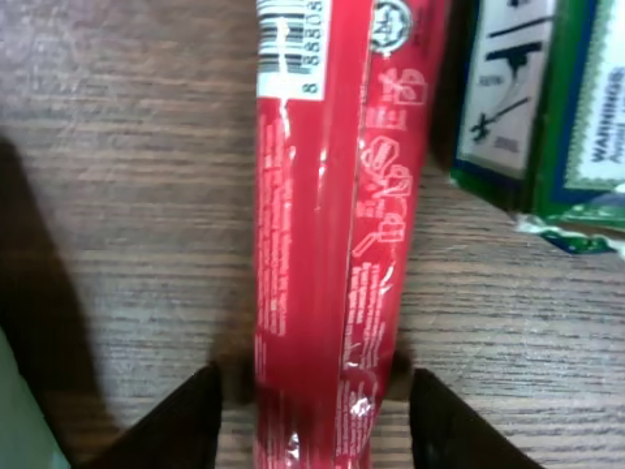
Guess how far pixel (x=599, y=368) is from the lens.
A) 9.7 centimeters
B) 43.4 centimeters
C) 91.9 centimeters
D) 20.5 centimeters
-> A) 9.7 centimeters
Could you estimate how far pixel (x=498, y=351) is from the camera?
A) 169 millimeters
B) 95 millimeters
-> B) 95 millimeters
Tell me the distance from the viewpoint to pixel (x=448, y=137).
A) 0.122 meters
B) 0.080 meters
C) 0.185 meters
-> B) 0.080 meters
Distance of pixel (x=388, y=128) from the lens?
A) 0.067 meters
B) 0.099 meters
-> A) 0.067 meters
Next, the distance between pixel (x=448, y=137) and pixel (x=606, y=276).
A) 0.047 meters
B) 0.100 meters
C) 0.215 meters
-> A) 0.047 meters
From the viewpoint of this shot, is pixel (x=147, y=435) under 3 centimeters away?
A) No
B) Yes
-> A) No
